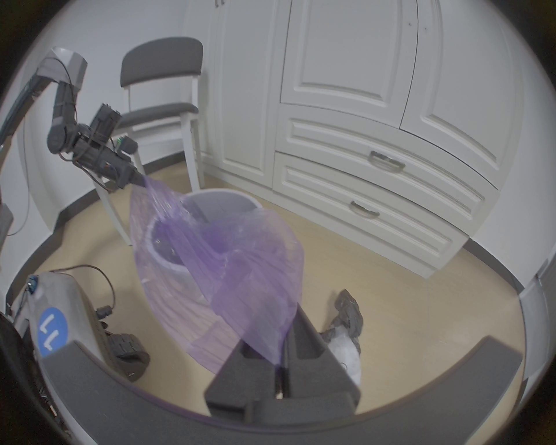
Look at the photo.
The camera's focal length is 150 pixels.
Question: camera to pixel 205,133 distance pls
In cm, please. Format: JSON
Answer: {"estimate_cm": 74.9}

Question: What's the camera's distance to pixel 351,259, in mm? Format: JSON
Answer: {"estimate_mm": 521}

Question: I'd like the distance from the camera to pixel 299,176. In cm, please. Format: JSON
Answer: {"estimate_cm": 57.6}

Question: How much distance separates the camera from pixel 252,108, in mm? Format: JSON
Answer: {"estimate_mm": 521}

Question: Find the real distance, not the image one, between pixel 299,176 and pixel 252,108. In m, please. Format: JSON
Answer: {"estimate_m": 0.347}

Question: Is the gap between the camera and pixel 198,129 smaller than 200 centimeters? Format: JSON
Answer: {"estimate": true}

